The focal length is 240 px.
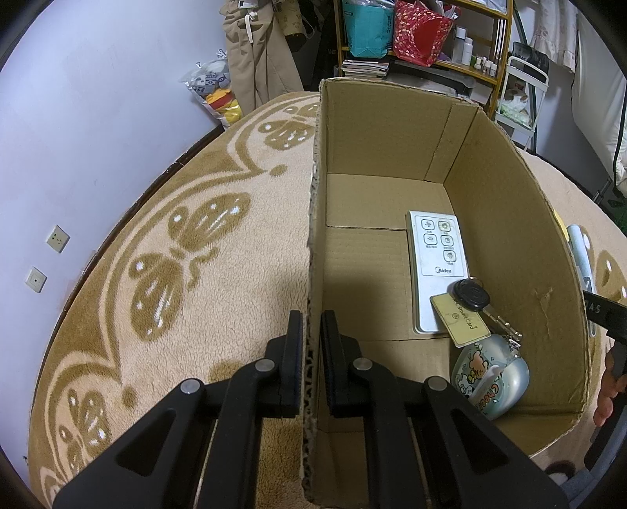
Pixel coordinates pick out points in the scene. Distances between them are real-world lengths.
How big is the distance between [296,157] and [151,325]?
26.2 centimetres

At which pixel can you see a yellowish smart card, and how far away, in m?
[461,319], 0.136 m

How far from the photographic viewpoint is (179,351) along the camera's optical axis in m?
0.178

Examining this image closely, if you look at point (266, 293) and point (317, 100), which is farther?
point (317, 100)

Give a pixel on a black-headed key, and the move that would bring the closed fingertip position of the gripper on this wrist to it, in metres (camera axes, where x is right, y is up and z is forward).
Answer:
(472, 294), offset (0.116, 0.007, 0.012)

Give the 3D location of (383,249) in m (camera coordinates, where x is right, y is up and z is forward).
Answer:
(0.061, 0.005, 0.195)

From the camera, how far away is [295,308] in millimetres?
190

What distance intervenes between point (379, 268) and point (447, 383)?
5.11 inches

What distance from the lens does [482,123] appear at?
141 mm

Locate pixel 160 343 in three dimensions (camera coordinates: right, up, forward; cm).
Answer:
(-13.9, -8.2, 18.3)

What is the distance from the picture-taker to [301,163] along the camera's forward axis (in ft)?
0.949

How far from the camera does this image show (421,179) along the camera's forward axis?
231 mm

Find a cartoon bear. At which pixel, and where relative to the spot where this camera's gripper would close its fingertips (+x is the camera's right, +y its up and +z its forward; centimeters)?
(490, 376), offset (10.6, -3.6, -3.1)

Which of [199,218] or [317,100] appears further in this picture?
[317,100]

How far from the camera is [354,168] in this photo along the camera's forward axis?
0.231m

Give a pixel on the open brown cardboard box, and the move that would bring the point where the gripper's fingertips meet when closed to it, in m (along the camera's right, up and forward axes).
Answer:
(510, 219), offset (0.143, 0.060, -0.003)

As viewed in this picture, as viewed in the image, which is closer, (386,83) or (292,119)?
(386,83)

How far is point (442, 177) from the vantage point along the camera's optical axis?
0.731 ft

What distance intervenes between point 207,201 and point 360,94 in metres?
0.211

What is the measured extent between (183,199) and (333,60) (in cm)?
99.5

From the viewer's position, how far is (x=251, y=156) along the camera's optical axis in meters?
0.313
